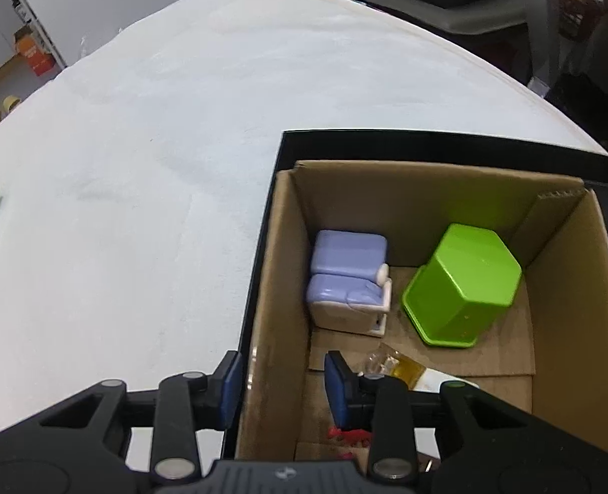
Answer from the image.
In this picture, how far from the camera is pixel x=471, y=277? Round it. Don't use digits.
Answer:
sixteen centimetres
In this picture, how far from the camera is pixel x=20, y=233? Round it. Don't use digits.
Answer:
thirty-one centimetres
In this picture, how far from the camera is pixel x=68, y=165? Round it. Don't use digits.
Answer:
thirty-four centimetres
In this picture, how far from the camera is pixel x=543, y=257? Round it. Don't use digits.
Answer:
eighteen centimetres
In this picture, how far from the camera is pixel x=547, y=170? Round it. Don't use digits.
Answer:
twenty-four centimetres
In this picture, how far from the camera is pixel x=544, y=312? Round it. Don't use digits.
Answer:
eighteen centimetres
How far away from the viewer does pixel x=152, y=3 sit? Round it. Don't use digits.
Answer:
one hundred sixteen centimetres
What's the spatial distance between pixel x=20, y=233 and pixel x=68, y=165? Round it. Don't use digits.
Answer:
nine centimetres
